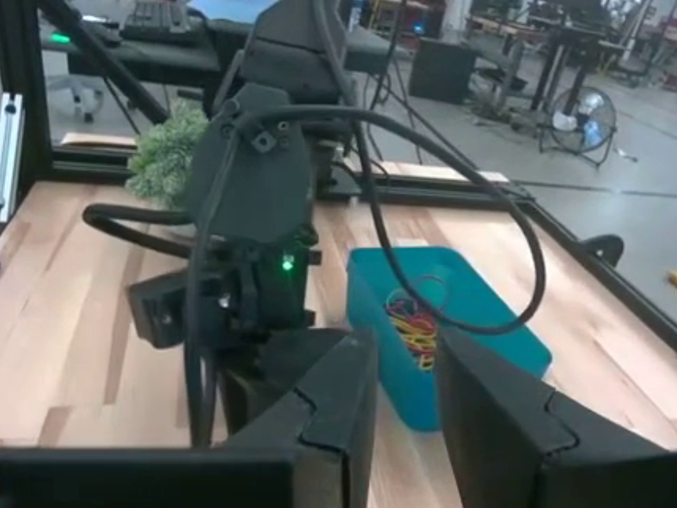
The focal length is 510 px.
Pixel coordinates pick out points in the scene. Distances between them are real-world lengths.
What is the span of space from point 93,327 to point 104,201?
24.3 centimetres

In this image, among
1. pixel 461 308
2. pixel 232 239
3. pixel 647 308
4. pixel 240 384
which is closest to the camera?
pixel 232 239

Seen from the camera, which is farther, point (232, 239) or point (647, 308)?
point (647, 308)

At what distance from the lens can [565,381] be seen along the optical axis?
19.42 inches

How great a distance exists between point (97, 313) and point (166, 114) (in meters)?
0.26

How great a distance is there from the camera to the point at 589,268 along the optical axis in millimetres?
707

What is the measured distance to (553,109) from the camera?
4468 mm

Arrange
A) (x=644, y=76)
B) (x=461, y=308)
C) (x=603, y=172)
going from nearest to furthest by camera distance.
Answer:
(x=461, y=308)
(x=603, y=172)
(x=644, y=76)

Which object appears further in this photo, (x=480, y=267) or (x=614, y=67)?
(x=614, y=67)

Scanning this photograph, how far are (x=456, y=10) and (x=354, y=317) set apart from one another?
485.7cm

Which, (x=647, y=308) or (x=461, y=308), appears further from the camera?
(x=647, y=308)

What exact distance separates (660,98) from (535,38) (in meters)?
1.34

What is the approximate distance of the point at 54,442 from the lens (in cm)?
35.0

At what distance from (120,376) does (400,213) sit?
0.47 metres

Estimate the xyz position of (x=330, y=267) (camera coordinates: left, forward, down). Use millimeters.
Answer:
(8, 599, 16)

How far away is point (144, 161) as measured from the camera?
0.53 meters

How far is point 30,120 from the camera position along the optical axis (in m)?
0.62

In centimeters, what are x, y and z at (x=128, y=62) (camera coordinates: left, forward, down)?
(42.3, 105.4, -38.7)

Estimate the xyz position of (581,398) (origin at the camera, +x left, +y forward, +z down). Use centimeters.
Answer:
(-23.1, 47.6, 13.7)

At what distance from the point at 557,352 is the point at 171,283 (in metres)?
0.41

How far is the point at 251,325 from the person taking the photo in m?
0.31

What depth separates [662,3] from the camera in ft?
14.70

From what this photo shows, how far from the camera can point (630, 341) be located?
0.57m
